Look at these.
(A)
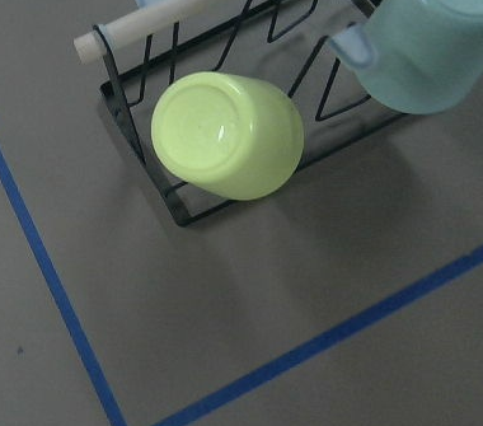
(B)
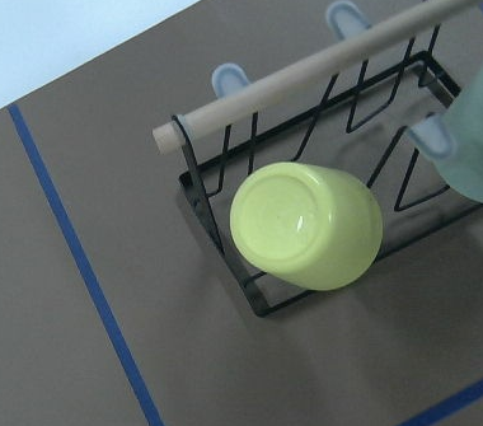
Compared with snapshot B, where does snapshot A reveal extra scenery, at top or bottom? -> bottom
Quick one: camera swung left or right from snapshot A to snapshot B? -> left
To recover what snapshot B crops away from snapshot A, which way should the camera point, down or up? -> down
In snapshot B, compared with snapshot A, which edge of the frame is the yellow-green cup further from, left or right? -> left
